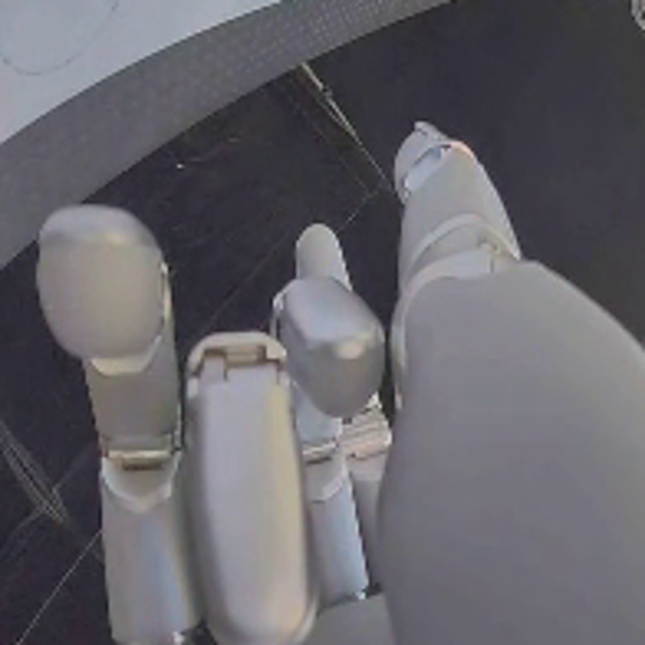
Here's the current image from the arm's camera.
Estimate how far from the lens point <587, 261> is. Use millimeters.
956 mm
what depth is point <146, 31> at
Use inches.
9.1 in
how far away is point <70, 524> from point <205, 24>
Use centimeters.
68.0 cm
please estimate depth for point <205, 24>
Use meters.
0.265 m
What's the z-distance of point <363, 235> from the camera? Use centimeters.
98.6 cm
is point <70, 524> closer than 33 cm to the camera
no
